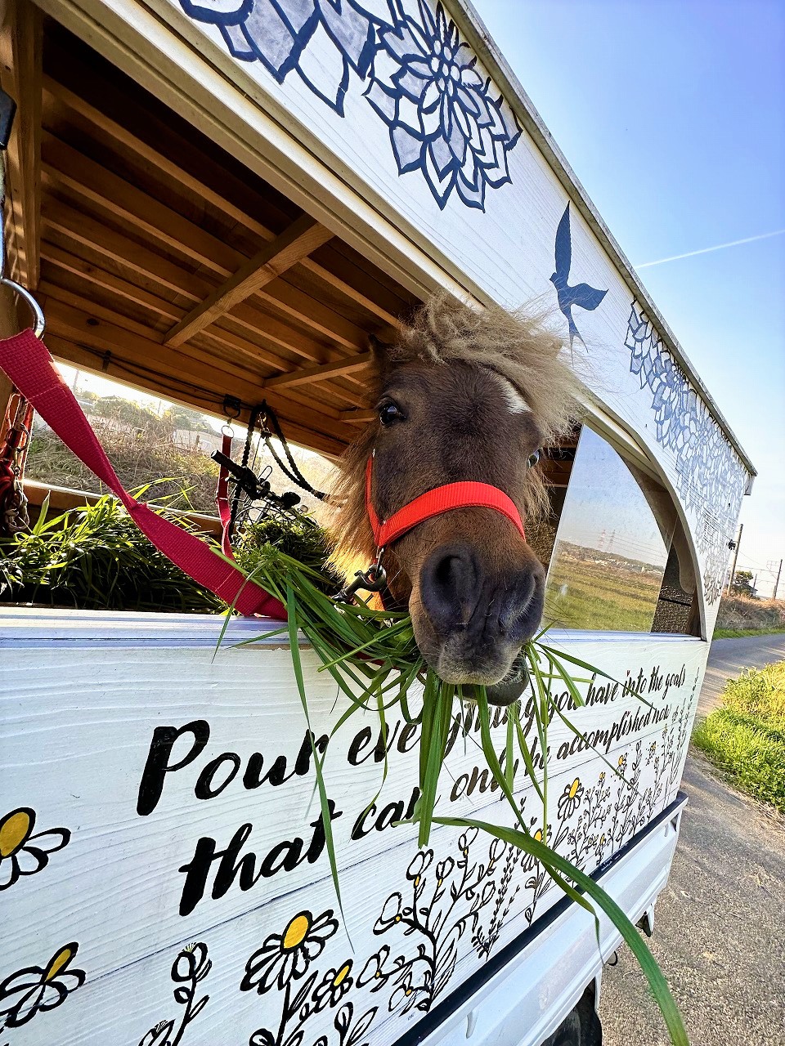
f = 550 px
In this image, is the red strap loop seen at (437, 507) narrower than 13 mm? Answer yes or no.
no
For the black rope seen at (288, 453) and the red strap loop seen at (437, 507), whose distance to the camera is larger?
the black rope
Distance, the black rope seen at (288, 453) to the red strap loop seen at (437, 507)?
778 mm
